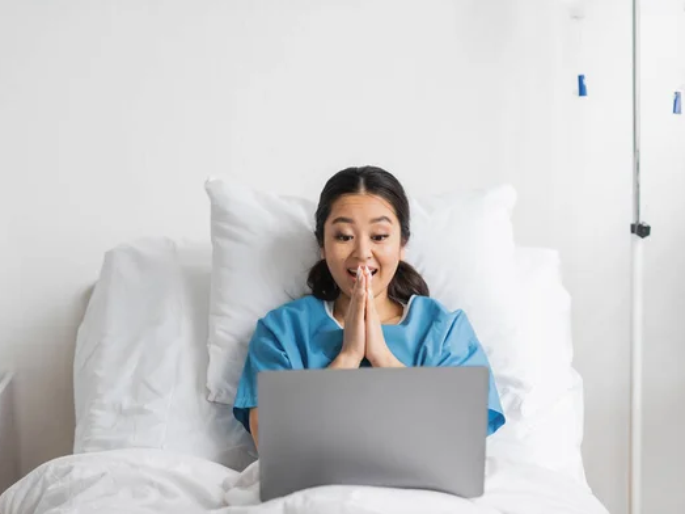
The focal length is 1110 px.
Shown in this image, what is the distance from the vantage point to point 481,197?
2395 millimetres

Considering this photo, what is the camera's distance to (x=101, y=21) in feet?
8.50

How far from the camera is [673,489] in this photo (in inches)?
111

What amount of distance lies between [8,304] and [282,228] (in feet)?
2.46

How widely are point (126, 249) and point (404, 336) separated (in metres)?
0.67

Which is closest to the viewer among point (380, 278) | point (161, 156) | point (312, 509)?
point (312, 509)

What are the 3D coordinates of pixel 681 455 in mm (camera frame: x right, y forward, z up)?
(858, 2810, -502)

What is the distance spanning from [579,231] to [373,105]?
601 mm

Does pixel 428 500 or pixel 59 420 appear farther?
pixel 59 420

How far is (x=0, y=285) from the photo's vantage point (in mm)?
2607

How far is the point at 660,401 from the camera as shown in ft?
9.18

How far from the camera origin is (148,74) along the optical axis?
261cm

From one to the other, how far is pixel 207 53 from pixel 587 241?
1.04 meters

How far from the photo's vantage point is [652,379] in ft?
9.16

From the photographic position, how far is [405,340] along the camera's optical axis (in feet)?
7.01

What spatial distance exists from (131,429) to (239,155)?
778 millimetres

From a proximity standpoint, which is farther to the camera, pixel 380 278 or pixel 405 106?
pixel 405 106

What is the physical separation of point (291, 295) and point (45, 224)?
71 centimetres

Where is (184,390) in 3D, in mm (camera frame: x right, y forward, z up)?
(-318, 2216, -267)

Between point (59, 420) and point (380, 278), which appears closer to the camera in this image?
point (380, 278)

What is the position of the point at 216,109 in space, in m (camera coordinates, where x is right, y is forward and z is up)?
(-0.30, 2.63, 0.35)

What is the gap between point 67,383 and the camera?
266 centimetres

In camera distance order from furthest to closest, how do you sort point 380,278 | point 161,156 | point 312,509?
1. point 161,156
2. point 380,278
3. point 312,509
